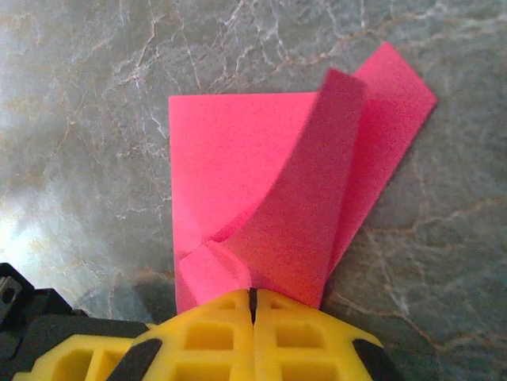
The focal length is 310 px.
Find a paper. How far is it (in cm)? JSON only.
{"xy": [280, 175], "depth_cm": 7.6}
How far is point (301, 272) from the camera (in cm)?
7.9
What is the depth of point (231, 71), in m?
0.090
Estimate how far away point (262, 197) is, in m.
0.085
